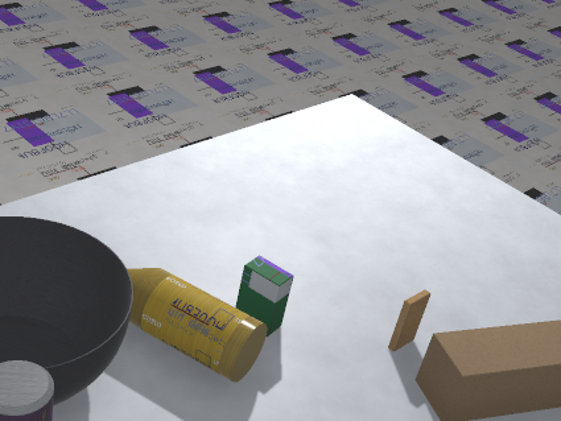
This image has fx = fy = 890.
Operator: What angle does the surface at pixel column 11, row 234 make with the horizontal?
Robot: Roughly 85 degrees
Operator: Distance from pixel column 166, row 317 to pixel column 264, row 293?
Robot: Roughly 10.7 centimeters
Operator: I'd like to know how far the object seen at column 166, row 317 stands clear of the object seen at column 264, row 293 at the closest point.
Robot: Roughly 3.2 centimeters
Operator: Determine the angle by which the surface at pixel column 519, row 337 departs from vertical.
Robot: Roughly 90 degrees
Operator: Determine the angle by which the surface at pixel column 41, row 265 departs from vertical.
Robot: Roughly 24 degrees
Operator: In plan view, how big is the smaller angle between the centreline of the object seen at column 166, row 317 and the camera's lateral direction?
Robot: Roughly 30 degrees
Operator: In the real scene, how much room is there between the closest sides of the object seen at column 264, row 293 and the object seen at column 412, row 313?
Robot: Roughly 11.4 centimeters
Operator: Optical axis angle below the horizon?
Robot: Roughly 33 degrees
